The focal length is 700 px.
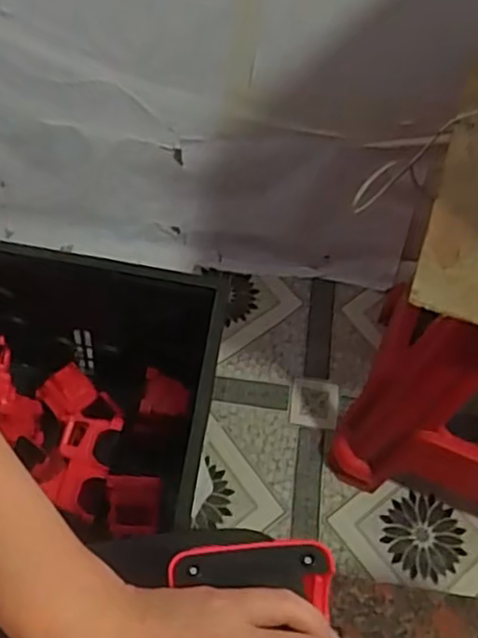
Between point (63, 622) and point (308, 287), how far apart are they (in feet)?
3.974

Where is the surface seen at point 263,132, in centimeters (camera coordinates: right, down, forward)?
(3.7, -30.8, 123.0)

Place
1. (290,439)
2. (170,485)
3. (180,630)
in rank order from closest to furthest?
1. (180,630)
2. (170,485)
3. (290,439)

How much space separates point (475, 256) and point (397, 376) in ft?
1.089

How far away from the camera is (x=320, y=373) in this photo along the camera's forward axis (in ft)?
4.452

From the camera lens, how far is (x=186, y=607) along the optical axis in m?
0.297

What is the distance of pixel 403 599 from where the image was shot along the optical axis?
0.416m

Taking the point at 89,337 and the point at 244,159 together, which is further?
the point at 244,159

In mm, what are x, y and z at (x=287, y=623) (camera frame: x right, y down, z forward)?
(21, 133, 298)

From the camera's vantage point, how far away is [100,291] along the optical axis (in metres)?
0.996

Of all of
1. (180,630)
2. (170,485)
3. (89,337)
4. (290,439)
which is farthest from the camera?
(290,439)

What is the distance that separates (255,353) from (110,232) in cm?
39.1

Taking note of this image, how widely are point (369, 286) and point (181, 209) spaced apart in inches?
15.97

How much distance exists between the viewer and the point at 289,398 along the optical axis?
1289 mm

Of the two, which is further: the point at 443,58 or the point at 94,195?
the point at 94,195

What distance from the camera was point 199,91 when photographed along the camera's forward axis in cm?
116.0

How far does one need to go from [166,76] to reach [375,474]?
2.342ft

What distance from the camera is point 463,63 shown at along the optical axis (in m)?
1.140

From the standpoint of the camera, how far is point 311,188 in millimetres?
1310

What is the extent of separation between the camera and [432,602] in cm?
41.6

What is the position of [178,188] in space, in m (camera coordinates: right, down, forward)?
(-0.116, -0.239, 1.336)

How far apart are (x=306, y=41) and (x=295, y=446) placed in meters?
0.654

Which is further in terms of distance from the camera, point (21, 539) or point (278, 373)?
point (278, 373)
